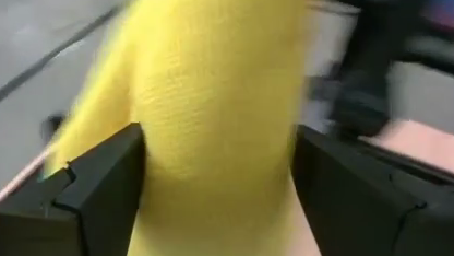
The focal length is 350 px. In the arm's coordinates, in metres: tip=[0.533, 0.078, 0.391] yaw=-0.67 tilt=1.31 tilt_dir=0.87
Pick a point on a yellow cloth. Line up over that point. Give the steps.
Yellow cloth: pixel (198, 74)
Spot straight below the gripper: (217, 138)
Offset right in the picture ≈ -0.009 m
Offset up in the picture ≈ -0.007 m (as if seen from straight overhead; perspective puts the point's pixel above the landing spot)
Picture right, in the arm's axes = (cos(yaw), sin(yaw)) = (cos(-0.67), sin(-0.67)) = (0.784, -0.621)
Picture up, in the arm's axes = (-sin(yaw), cos(yaw)) = (0.621, 0.784)
Move = offset right × picture right + offset up × picture up = -0.009 × (0.784, -0.621) + (-0.007) × (0.621, 0.784) = (-0.011, 0.000) m
New position = tip + move = (0.533, 0.078) + (-0.011, 0.000) = (0.522, 0.078) m
Length of the move = √((-0.011)² + 0.000²) = 0.011 m
Already lined up (within 0.02 m)? 0.011 < 0.02, so yes
